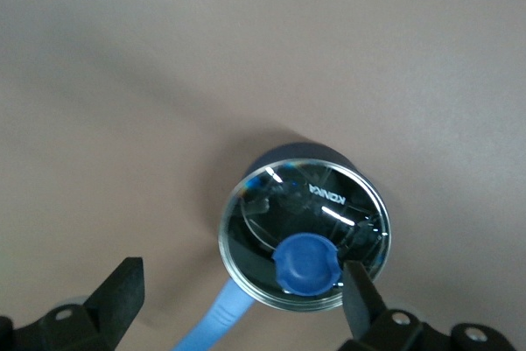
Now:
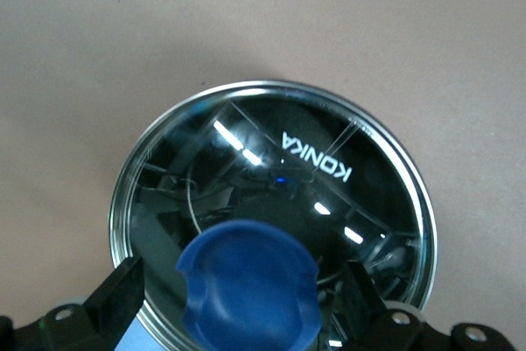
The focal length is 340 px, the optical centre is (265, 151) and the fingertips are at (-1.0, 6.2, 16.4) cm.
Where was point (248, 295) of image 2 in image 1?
[305, 266]
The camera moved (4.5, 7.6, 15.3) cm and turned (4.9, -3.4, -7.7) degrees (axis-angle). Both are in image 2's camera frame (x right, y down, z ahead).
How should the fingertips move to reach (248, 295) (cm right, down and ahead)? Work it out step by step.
Match in image 1: (305, 266)
Lens distortion: small
Without the rotation = (305, 266) rotated by (-4.9, 3.4, 7.7) degrees = (309, 306)
Disparity in x = 309 - 248 = 61 px
Pixels from centre = 309 - 265 = 44 px
Depth = (focal length * move right - pixels from centre * move ahead) / disparity = (340 * 4.5 - 44 * 15.3) / 61 = (1530 - 673.2) / 61 = 856.8 / 61 = 14.0 cm
Right of the camera = (x - centre x) * depth / focal length = (248 - 265) * 14.0 / 340 = -0.7 cm
Down from the camera = (y - centre y) * depth / focal length = (295 - 151) * 14.0 / 340 = 5.9 cm
From the fingertips = (right, down, depth) - fingertips = (-0.7, 5.9, 14.0) - (-1.0, 6.2, 16.4) = (0.3, -0.3, -2.4) cm
Between the fingers? yes
